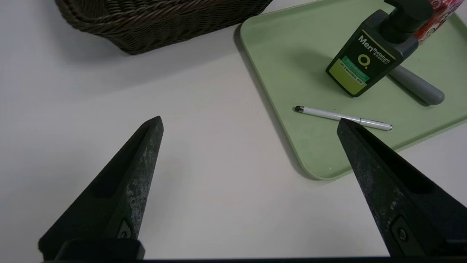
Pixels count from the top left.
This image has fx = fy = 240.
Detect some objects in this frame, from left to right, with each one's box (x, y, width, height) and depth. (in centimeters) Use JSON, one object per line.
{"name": "brown wicker basket", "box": [55, 0, 217, 54], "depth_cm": 25.1}
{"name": "green tray", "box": [240, 0, 227, 180], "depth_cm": 36.5}
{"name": "white stylus pen", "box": [295, 106, 98, 25], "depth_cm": 32.7}
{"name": "black pump bottle", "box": [326, 0, 107, 97], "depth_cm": 25.6}
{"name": "gray handle", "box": [389, 65, 56, 40], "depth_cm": 33.7}

